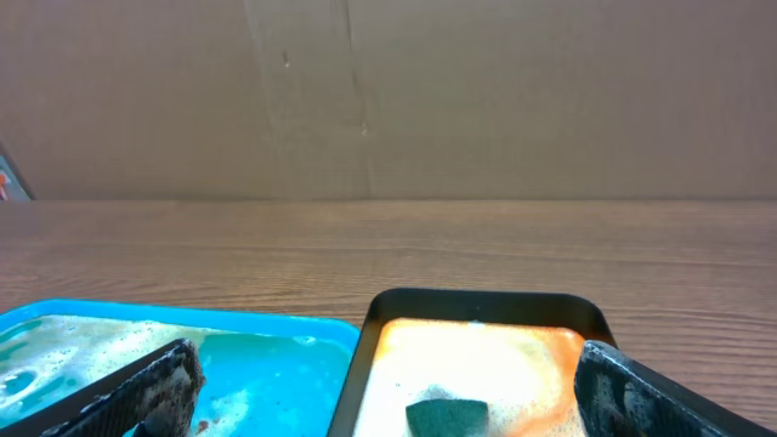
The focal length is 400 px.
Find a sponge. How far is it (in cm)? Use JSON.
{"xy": [446, 416], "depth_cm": 24.8}
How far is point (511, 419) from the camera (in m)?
0.268
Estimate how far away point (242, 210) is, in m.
0.669
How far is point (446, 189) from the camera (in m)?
0.625
